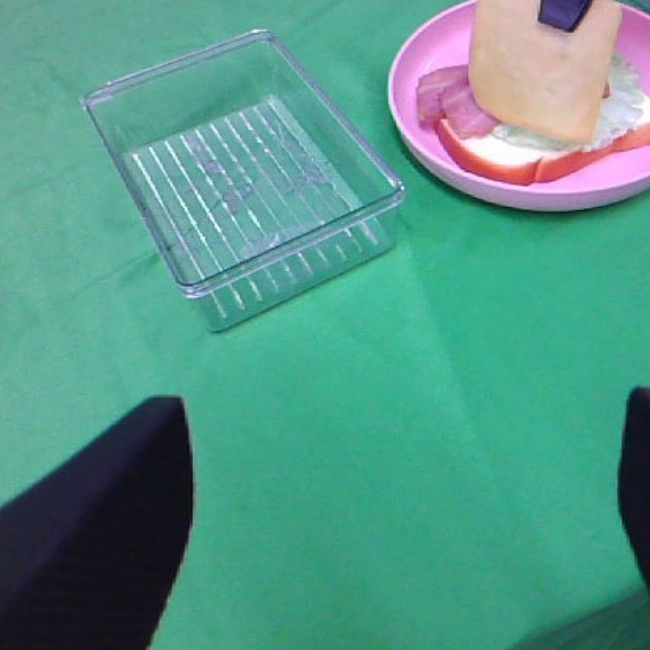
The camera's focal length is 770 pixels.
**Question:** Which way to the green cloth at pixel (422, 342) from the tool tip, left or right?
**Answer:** Right

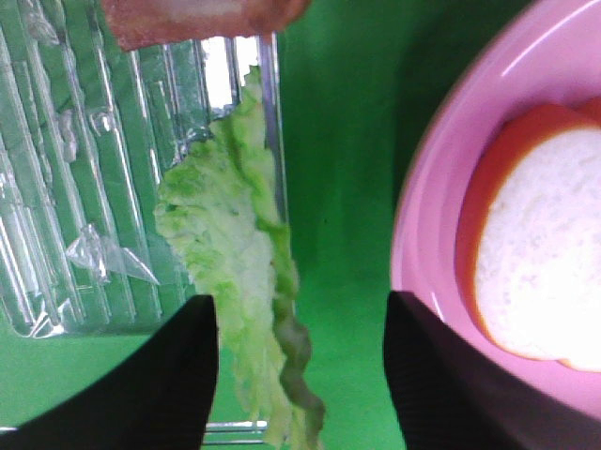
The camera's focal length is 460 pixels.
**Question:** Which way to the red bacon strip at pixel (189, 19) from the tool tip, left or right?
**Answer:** Left

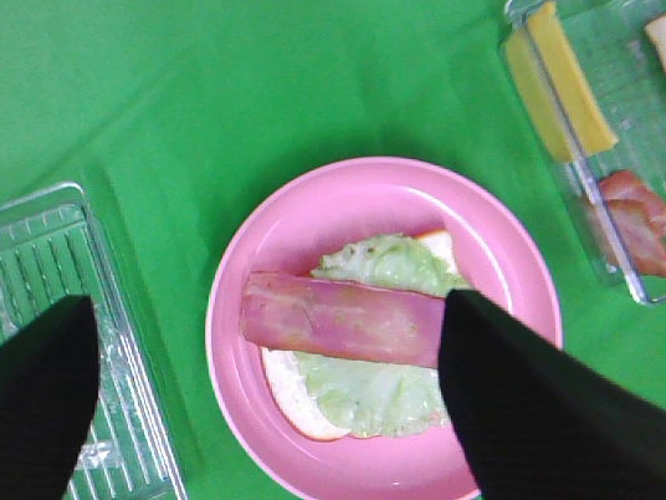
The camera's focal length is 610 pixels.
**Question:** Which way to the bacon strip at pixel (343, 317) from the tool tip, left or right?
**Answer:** Right

